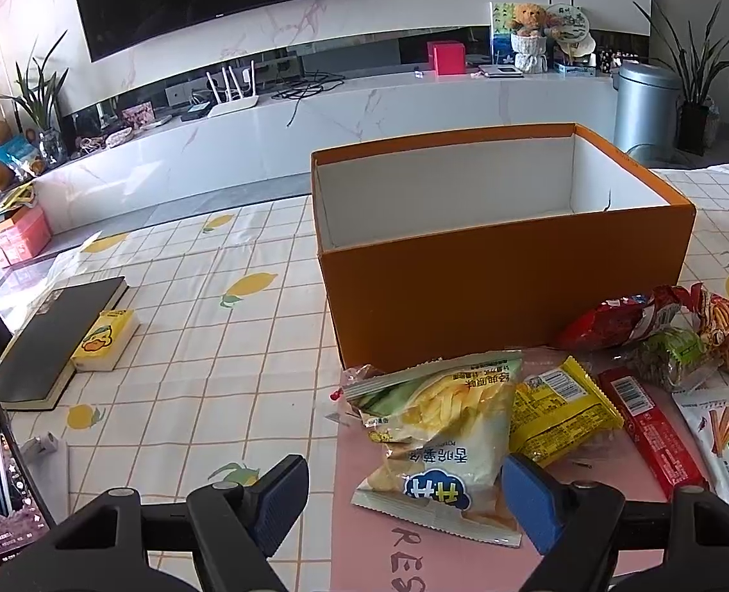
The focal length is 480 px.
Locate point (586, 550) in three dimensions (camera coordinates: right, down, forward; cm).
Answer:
(3.6, 4.1, 6.4)

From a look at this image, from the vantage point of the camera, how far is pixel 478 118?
1.660 metres

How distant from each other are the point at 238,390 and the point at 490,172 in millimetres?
333

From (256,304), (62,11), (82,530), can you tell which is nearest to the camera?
(82,530)

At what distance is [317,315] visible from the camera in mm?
430

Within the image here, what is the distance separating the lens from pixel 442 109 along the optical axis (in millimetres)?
1647

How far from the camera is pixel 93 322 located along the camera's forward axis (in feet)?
1.491

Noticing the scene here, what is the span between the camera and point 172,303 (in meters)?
0.487

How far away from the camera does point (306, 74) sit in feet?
5.925

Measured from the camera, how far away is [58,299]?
519 mm

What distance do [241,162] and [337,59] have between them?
0.566 meters

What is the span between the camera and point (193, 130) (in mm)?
1655

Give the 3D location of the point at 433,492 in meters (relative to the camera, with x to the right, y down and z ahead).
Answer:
(0.034, 0.098, 0.224)

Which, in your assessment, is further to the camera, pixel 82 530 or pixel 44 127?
pixel 44 127

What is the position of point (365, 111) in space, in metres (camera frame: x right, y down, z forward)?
(-0.007, -0.673, 1.646)

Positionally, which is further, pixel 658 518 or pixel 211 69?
pixel 211 69

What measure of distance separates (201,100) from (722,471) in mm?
2042

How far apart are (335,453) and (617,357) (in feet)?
0.736

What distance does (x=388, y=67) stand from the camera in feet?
5.899

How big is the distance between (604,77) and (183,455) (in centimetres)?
188.3

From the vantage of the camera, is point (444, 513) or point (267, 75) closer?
point (444, 513)

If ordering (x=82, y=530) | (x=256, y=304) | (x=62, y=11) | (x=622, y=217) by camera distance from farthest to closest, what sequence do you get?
1. (x=62, y=11)
2. (x=256, y=304)
3. (x=622, y=217)
4. (x=82, y=530)

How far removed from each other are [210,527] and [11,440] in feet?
0.883
